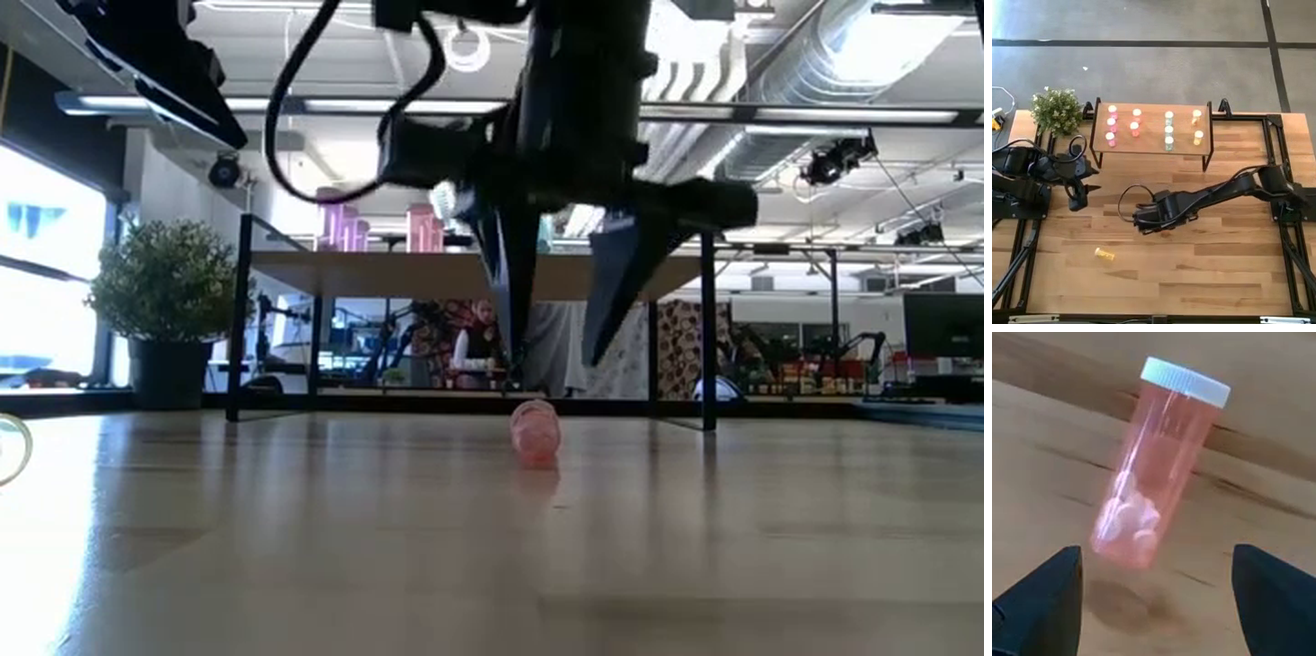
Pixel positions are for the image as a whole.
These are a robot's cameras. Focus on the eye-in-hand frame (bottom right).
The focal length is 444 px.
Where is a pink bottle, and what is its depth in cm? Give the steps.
Pixel: (1154, 465)
Edges: (1124, 564), (1190, 368)
Apparent span = sqrt((1190 - 1124)^2 + (564 - 368)^2) = 207 px
True span: about 6.8 cm
Depth = focal length * true span / apparent span = 444 * 6.8 / 207 = 14.6 cm
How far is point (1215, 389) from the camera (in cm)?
14.2
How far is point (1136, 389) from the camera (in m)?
0.147
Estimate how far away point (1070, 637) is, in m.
0.089
